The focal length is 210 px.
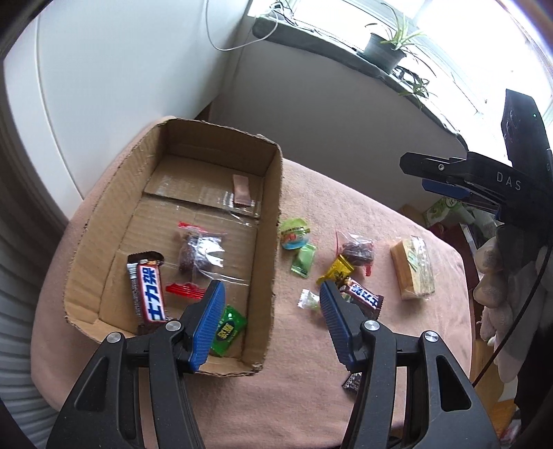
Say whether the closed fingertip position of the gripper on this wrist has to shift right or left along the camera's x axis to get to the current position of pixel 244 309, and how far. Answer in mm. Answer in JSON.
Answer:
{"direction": "left", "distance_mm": 28}

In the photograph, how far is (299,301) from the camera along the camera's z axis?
0.773ft

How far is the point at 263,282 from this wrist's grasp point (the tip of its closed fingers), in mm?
57

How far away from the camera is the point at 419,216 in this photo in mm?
913

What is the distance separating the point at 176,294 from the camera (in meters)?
0.186

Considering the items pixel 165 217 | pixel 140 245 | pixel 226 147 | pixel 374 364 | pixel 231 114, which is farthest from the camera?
pixel 231 114

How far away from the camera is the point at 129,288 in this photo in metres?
0.172

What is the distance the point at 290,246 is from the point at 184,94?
0.427 m

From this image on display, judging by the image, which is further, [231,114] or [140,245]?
[231,114]

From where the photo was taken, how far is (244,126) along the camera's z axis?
0.744 meters

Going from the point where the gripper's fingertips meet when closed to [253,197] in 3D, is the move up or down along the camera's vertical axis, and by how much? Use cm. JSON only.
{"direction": "up", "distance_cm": 7.8}

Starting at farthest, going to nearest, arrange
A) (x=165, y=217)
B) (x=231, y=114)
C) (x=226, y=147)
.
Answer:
(x=231, y=114) > (x=226, y=147) > (x=165, y=217)

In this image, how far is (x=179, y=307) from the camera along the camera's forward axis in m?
0.181

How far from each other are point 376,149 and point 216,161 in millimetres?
680

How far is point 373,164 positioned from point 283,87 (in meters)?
0.469

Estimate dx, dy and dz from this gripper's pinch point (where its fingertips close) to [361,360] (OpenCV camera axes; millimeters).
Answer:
(31, 11, -71)

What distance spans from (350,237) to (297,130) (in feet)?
1.944

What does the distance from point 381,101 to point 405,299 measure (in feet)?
2.040

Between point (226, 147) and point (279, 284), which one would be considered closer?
point (279, 284)

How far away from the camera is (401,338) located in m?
0.065

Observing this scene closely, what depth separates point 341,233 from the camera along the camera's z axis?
286mm

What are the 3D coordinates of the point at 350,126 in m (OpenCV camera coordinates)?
(0.278, -0.371, 0.663)

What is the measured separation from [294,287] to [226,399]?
5.85 inches

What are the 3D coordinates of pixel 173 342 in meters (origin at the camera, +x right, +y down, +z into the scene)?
(-0.039, 0.044, 0.069)

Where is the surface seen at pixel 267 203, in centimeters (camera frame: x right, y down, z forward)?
(-0.6, -3.1, 24.9)

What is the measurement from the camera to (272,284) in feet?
0.549

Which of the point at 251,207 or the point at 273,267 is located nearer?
the point at 273,267
